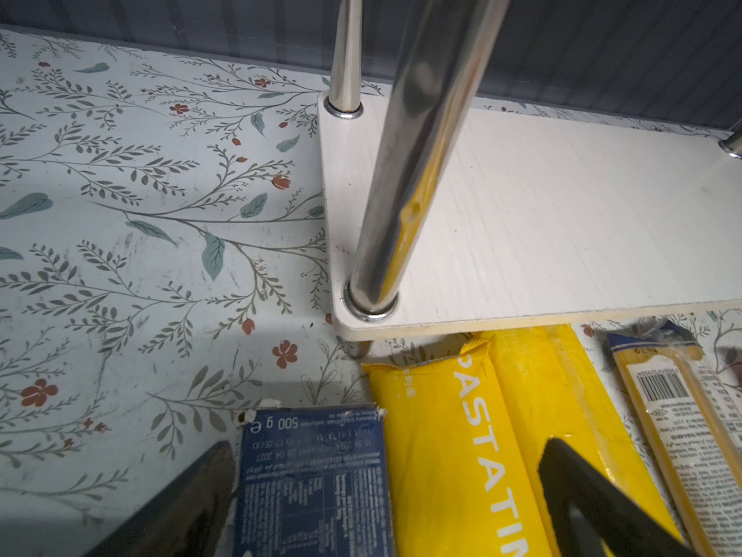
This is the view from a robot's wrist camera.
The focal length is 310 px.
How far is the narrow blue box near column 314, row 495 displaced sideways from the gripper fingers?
Left 0.034 meters.
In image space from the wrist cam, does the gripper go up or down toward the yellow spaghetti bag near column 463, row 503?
Down.
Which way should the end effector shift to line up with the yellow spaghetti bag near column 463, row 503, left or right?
Right.
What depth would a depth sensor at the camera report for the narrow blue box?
0.144 meters.
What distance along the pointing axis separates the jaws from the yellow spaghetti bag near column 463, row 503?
0.032 meters.
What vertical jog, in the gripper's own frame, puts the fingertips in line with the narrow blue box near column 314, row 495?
Down 0.061 meters.
